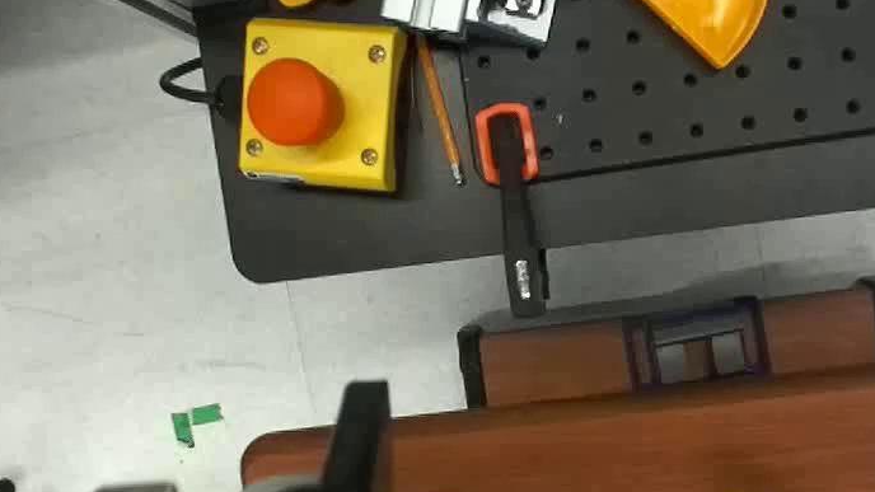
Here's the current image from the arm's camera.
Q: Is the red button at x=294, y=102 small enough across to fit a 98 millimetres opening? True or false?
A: True.
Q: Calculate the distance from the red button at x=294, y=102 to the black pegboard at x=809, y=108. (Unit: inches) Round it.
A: 10 inches.
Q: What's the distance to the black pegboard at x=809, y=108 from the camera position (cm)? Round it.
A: 47 centimetres.
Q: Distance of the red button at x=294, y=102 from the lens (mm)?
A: 430 millimetres.
